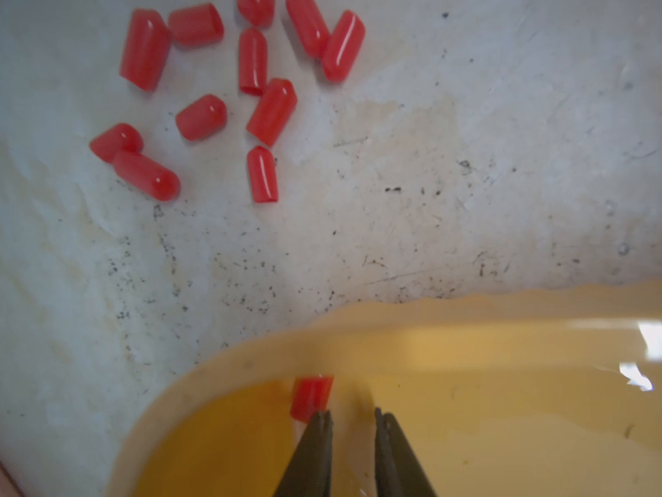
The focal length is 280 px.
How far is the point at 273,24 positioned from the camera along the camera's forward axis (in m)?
0.097

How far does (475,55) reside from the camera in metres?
0.085

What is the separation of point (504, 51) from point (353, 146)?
5.1 cm

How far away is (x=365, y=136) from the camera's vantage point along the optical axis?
0.094m

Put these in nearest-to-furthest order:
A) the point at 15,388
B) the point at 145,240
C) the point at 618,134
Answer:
the point at 618,134, the point at 145,240, the point at 15,388

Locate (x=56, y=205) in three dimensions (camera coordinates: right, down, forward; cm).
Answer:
(-11.8, -1.7, 12.5)

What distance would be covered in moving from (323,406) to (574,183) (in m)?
0.108

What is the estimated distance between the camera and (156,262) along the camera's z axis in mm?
116

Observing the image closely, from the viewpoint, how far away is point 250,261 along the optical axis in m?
0.107

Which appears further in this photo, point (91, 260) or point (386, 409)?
point (91, 260)

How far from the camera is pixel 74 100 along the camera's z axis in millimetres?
118

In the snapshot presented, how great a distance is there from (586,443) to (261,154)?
14.0cm

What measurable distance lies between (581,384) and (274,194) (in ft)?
0.385

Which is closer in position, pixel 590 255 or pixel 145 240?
pixel 590 255

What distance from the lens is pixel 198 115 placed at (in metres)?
0.098

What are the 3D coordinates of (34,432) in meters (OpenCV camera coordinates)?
(-0.149, 0.086, 0.141)

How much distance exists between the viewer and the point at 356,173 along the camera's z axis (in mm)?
96

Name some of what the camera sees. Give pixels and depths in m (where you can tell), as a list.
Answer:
- storage box [496, 310]
- loose sleeves [271, 112]: 0.093 m
